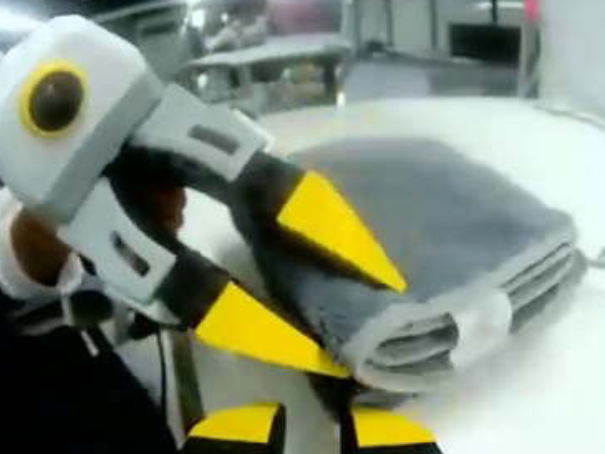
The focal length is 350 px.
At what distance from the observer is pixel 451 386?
13.7 centimetres

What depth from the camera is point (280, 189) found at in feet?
0.38

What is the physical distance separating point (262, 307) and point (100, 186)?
8.3 cm

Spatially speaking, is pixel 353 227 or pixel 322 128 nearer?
pixel 353 227

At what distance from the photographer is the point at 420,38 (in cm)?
398.1

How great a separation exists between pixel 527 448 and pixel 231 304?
134 mm

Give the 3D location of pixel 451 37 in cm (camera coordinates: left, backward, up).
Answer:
(-176.2, -346.0, 227.0)

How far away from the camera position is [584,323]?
153mm

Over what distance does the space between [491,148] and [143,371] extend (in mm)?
498

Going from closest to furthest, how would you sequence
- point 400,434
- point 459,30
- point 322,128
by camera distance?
1. point 400,434
2. point 322,128
3. point 459,30

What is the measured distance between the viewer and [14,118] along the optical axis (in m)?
0.08

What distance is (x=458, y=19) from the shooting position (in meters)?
3.37

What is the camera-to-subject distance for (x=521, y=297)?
0.383 ft

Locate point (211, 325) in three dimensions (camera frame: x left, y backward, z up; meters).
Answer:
(0.028, -0.101, -0.030)

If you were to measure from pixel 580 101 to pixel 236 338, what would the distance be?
3093 mm

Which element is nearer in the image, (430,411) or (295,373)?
(430,411)

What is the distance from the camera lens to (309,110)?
0.70 metres

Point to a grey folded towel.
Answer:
(454, 222)
